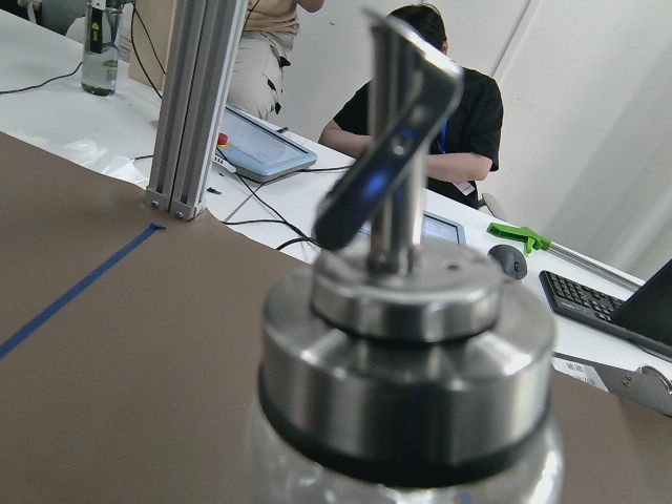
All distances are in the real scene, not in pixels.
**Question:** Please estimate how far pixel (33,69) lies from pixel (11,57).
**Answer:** I'd say 7.3 cm.

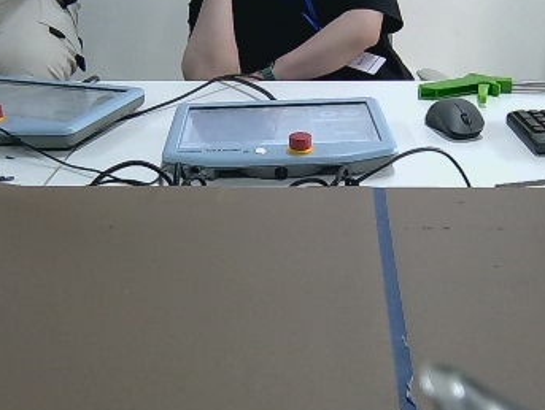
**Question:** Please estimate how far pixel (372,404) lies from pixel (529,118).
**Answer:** I'd say 76.6 cm.

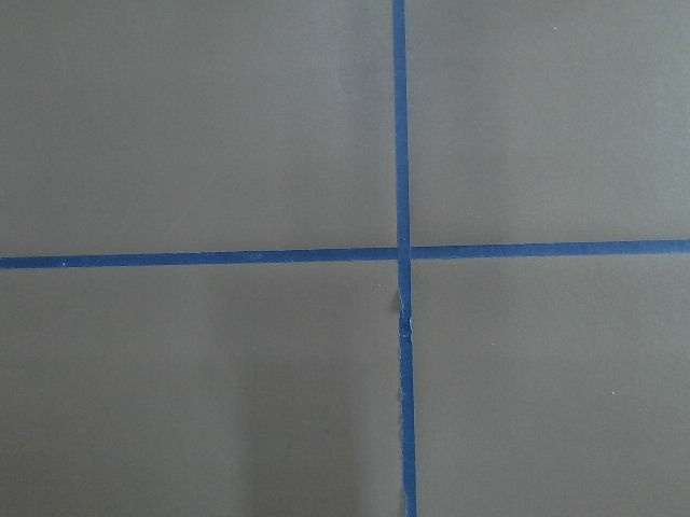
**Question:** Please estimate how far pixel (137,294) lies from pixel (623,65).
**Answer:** I'd say 43.6 cm.

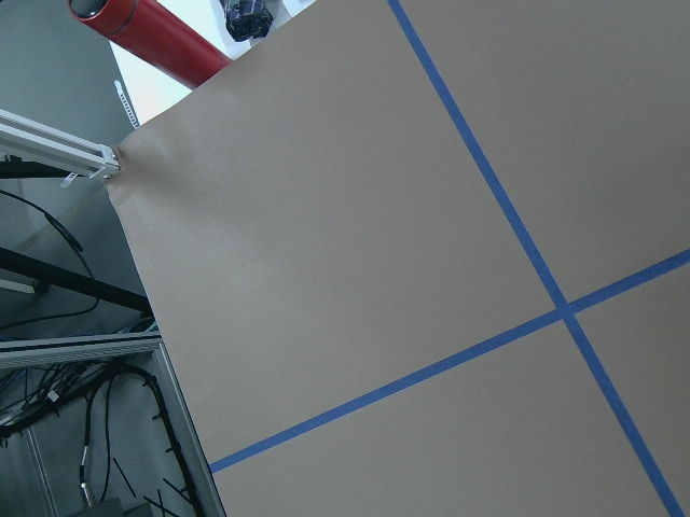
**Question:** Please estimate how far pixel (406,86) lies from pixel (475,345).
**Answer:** I'd say 25.6 cm.

